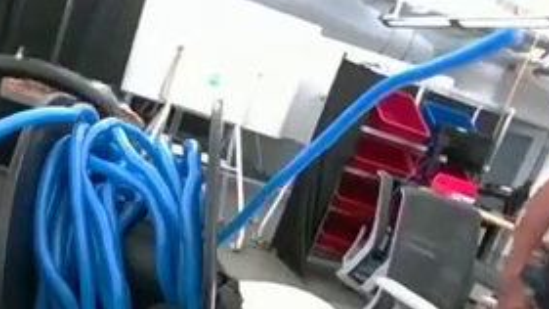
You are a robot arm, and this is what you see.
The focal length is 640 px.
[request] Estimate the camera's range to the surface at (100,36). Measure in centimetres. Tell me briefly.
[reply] The distance from the camera to the surface at (100,36) is 406.0 cm.
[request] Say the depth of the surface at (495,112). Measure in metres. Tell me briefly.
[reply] The surface at (495,112) sits 5.847 m from the camera.
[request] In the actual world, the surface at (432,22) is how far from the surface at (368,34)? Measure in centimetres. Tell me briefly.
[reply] The surface at (368,34) lies at a distance from the surface at (432,22) of about 55.2 cm.
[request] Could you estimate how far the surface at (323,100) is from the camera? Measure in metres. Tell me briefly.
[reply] From the lens, the surface at (323,100) is about 5.552 m away.
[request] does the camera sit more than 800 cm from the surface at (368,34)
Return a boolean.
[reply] false
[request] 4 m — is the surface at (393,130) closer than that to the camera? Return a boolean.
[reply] false
